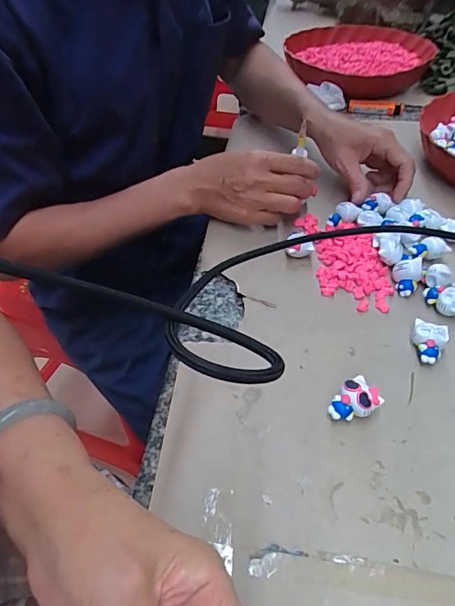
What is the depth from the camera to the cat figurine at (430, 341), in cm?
32.8
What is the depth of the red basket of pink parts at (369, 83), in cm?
69.7
